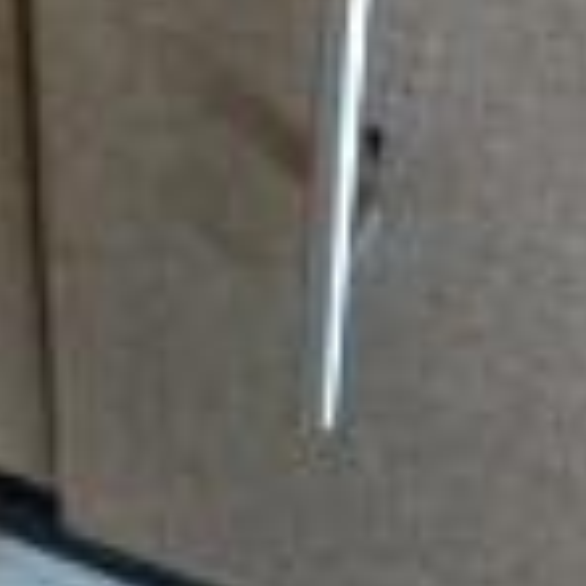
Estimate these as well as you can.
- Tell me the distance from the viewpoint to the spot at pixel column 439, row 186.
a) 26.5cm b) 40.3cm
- a) 26.5cm
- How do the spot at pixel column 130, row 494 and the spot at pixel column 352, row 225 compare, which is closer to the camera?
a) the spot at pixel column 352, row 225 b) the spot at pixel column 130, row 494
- a) the spot at pixel column 352, row 225
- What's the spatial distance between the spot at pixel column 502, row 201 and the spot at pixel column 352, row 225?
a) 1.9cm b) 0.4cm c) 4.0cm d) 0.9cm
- c) 4.0cm
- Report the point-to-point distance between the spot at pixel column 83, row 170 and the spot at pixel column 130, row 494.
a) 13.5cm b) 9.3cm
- b) 9.3cm
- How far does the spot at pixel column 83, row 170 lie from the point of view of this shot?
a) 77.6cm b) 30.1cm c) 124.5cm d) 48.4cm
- b) 30.1cm
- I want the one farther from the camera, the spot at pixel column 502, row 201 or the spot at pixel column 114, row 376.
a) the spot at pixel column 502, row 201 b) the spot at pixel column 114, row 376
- b) the spot at pixel column 114, row 376
